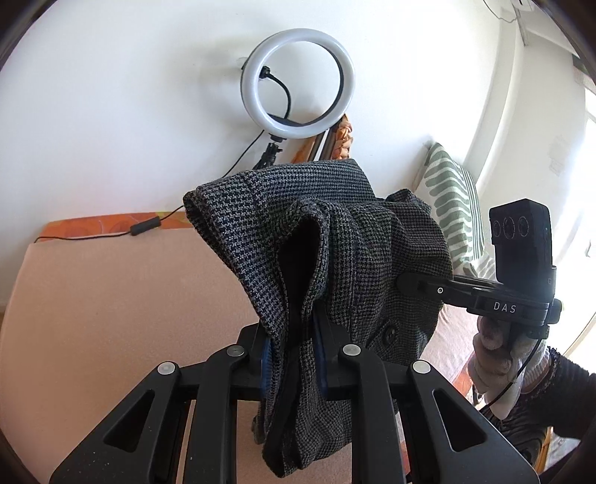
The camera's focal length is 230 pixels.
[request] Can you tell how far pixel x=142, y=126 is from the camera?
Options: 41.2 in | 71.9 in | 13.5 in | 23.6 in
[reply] 13.5 in
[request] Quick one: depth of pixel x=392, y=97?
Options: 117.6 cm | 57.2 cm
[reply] 57.2 cm
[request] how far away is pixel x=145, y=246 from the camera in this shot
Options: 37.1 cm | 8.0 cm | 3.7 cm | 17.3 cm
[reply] 37.1 cm
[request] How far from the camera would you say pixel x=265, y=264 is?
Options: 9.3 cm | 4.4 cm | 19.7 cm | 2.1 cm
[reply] 9.3 cm
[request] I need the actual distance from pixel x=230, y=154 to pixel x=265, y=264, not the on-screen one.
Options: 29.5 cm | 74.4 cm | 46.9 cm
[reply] 46.9 cm
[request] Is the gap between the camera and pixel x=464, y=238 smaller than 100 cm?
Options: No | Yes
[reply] Yes
